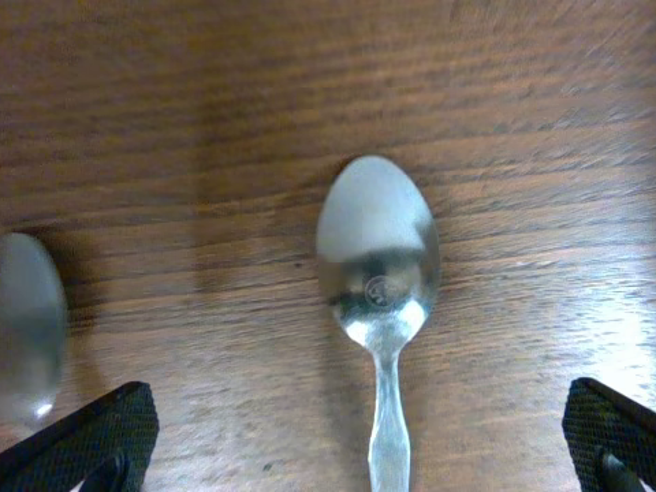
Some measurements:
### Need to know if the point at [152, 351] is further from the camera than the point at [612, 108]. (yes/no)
Yes

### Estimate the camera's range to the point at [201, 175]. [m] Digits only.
0.104

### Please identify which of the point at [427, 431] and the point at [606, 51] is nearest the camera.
point at [606, 51]

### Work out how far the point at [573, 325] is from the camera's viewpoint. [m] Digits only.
0.113

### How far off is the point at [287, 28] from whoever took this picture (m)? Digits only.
0.094

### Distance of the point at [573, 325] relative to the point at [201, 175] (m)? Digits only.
0.102

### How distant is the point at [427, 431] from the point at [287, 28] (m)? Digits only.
0.110

